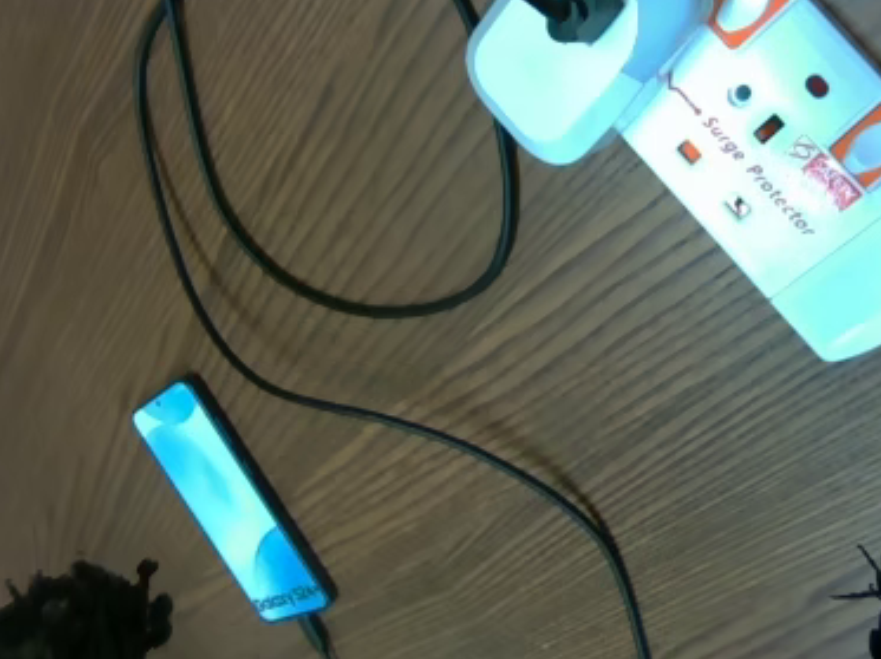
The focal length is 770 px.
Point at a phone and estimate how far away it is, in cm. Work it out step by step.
Location: (201, 454)
Endpoints: (161, 394), (305, 613)
Apparent size = sqrt((305 - 161)**2 + (613 - 394)**2) = 262 px
Actual size ~ 15.5 cm
Distance = focal length * actual size / apparent size = 770 * 15.5 / 262 = 45.6 cm
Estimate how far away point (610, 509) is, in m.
0.34
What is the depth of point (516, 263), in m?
0.31
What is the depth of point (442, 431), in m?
0.36
